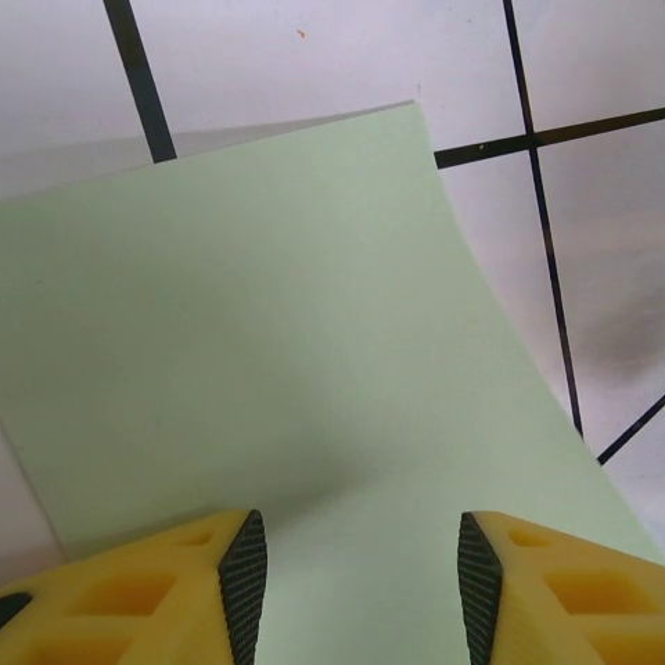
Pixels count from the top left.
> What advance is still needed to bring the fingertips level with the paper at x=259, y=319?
2 centimetres
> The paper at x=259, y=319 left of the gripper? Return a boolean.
true
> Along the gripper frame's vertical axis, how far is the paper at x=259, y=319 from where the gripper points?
up 3 centimetres
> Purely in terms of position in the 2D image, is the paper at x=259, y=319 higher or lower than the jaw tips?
higher
